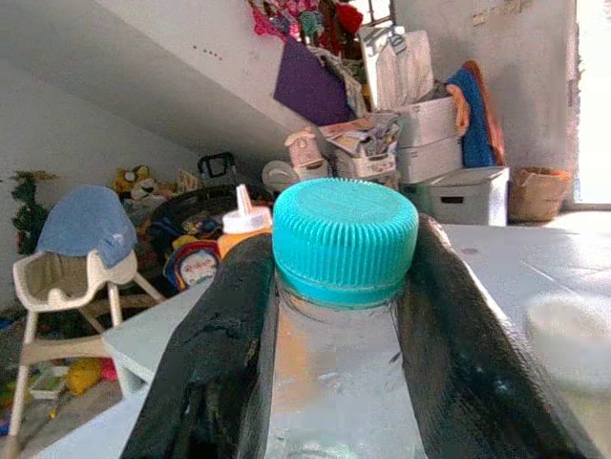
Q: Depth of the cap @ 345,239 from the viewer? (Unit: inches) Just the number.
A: 2.7
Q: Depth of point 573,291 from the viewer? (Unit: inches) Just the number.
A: 17.1
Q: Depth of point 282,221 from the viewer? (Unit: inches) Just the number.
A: 3.0
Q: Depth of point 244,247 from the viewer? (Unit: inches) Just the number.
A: 3.4
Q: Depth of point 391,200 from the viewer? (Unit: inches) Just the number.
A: 3.3
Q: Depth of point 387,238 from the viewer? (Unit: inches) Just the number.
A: 2.8
